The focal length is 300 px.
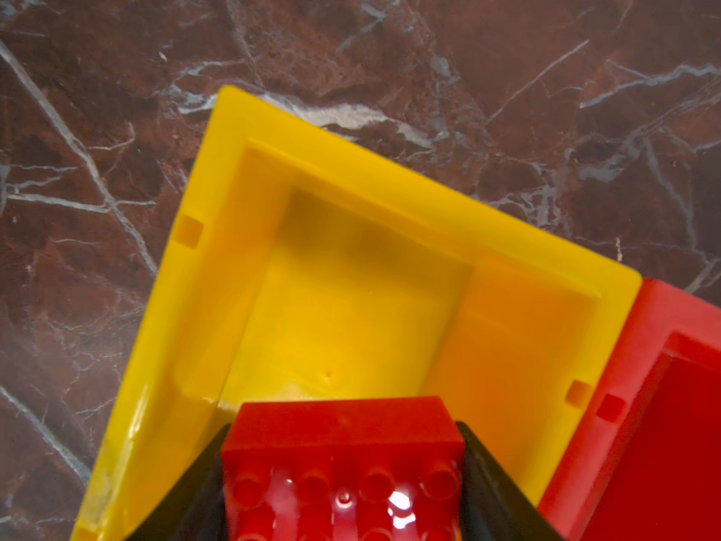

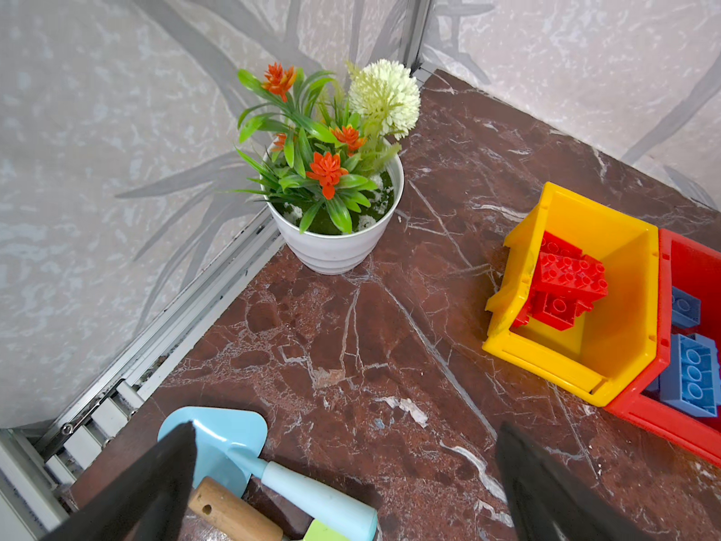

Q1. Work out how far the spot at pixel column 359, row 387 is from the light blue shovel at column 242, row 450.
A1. ~4.8 inches.

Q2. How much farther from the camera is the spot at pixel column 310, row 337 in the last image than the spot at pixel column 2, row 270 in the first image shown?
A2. 7.2 inches.

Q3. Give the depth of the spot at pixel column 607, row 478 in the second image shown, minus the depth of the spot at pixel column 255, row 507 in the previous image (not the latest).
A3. 9.5 inches.

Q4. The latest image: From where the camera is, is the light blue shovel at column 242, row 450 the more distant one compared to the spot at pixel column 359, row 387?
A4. No.

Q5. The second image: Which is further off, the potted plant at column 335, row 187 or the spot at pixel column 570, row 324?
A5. The spot at pixel column 570, row 324.

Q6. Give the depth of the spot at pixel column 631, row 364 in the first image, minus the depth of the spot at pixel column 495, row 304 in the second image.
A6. -9.9 inches.

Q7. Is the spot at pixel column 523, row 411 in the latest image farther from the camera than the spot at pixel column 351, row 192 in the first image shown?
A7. Yes.

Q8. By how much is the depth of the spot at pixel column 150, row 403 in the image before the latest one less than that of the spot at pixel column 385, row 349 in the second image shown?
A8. 9.9 inches.

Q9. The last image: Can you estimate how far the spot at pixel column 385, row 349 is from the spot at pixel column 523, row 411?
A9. ~6.0 inches.

